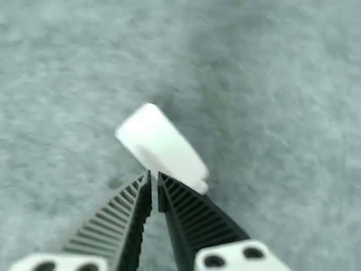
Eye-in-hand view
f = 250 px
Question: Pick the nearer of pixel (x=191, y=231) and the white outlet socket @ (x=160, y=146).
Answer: pixel (x=191, y=231)

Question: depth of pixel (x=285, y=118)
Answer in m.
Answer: 0.172

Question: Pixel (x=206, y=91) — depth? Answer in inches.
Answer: 6.4

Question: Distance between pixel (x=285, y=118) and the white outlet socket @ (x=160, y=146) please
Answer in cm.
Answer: 8.8

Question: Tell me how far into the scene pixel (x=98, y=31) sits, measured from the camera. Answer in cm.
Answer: 15.2

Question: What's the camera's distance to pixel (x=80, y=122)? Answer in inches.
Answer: 5.9

